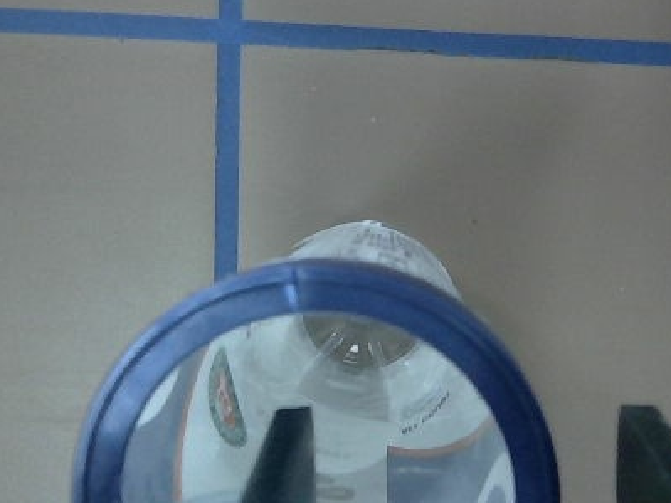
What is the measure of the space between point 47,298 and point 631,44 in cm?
26.7

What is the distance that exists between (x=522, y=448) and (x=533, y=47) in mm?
226

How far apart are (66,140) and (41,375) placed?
0.330 feet

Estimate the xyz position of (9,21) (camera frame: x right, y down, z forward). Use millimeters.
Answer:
(-133, -94, 336)

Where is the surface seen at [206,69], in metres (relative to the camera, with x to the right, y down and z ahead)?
(-0.053, -0.075, 0.332)

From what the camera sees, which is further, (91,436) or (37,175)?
(37,175)

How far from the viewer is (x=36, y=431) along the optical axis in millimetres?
351

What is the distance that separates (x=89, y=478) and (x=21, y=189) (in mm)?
227

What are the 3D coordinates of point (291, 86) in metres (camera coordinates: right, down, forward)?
(-0.018, -0.068, 0.330)

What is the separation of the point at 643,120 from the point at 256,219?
168mm

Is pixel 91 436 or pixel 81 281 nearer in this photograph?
pixel 91 436

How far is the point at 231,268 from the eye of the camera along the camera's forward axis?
13.35 inches

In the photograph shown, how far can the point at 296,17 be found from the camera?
0.327m

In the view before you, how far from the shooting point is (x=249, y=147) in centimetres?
33.3

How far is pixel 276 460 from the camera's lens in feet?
0.440

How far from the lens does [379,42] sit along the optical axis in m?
0.326

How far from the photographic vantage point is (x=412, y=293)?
133mm

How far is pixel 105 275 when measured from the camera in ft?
1.124

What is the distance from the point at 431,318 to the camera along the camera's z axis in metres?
0.133

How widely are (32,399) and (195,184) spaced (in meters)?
0.117
